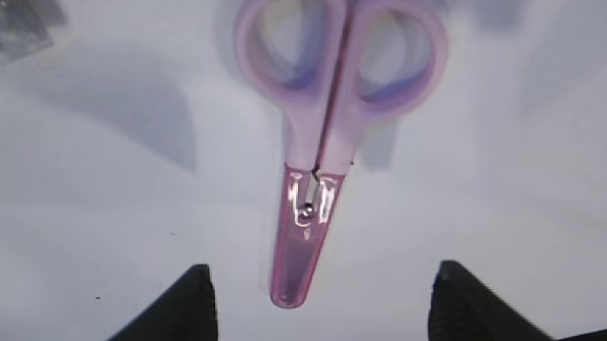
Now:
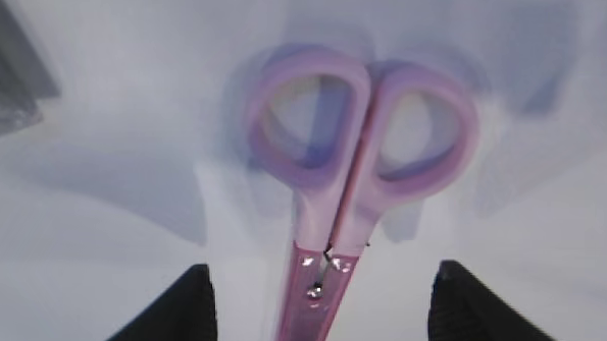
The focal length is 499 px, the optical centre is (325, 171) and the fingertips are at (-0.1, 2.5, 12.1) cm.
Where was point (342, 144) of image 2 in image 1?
[322, 64]
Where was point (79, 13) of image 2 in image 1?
out of view
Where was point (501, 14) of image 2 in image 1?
out of view
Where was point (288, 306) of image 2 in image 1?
[282, 226]
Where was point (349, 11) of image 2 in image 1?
out of view
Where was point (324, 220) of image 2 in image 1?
[311, 140]
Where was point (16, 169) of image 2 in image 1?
[31, 94]
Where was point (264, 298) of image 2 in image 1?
[261, 220]
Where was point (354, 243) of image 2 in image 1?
[339, 161]
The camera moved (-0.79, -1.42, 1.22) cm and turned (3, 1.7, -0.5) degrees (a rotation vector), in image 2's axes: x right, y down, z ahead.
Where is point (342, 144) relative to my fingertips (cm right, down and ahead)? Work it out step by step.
Match in image 1: (322, 64)
Lens distortion: small
With the camera's turn undone = (322, 64) rotated by (-3, -1.7, 0.5) degrees = (308, 91)
Parallax in y = 91 - 144 = -53 px
Pixels from centre = 91 - 171 = -80 px
Depth = (focal length * move down - pixels from centre * move ahead) / parallax = (499 * (-1.42) - (-80) * 1.22) / (-53) = (-708.58 - (-97.6)) / (-53) = -610.98 / (-53) = 11.5 cm
Right of the camera = (x - centre x) * depth / focal length = (342 - 325) * 11.5 / 499 = 0.4 cm
Down from the camera = (y - centre y) * depth / focal length = (144 - 171) * 11.5 / 499 = -0.6 cm
From the fingertips = (right, down, depth) - fingertips = (0.4, -0.6, 11.5) - (-0.1, 2.5, 12.1) = (0.5, -3.1, -0.6) cm
Is that point where the fingertips would close? no
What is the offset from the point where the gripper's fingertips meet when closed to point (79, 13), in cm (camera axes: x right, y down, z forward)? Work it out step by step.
Match in image 1: out of view, so can't triangulate
Depth by eye ≈ 10.3 cm
Right of the camera = (x - centre x) * depth / focal length = (79 - 325) * 10.3 / 499 = -5.1 cm
Down from the camera = (y - centre y) * depth / focal length = (13 - 171) * 10.3 / 499 = -3.3 cm
From the fingertips = (right, down, depth) - fingertips = (-5.1, -3.3, 10.3) - (-0.1, 2.5, 12.1) = (-5.0, -5.8, -1.8) cm
Is that point where the fingertips would close? no
